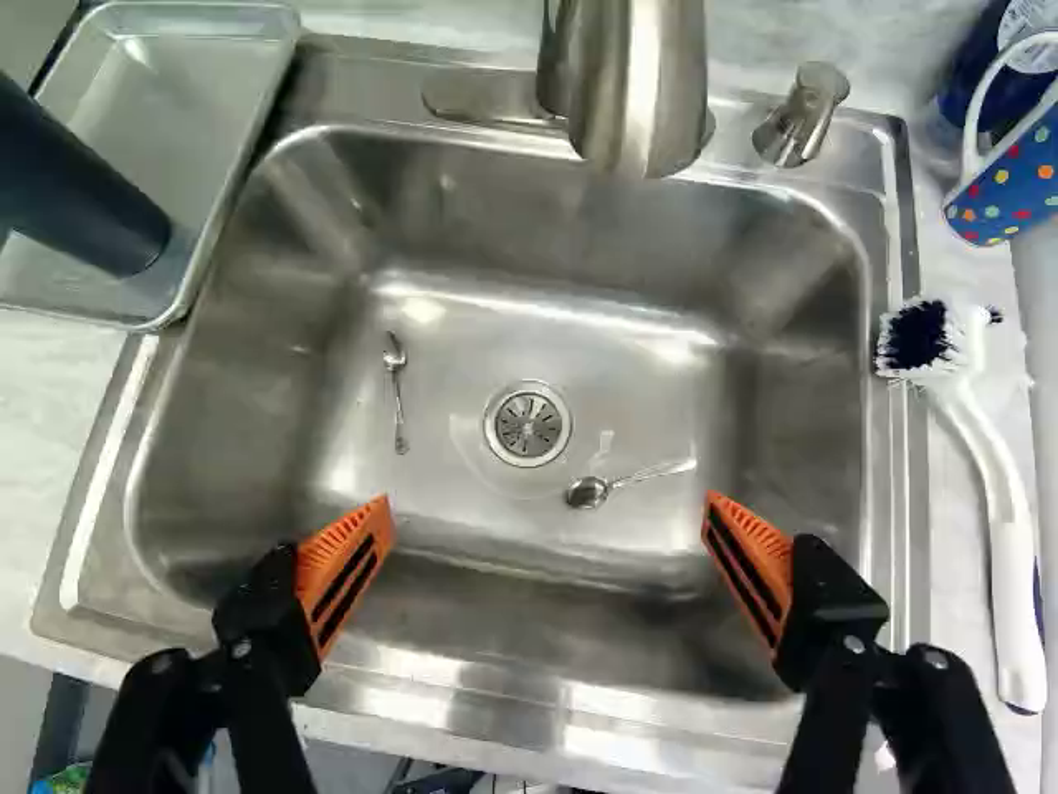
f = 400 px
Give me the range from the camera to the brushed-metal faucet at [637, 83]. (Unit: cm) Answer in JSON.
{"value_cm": 13.2}
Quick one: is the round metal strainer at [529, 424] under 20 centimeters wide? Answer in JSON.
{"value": true}
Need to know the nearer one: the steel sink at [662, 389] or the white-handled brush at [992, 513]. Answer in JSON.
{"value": "white-handled brush"}
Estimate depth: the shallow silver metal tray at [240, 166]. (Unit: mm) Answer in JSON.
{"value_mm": 319}
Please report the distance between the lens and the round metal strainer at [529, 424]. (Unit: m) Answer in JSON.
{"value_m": 0.515}
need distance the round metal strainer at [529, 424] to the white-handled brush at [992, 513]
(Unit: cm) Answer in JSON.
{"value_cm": 41.9}
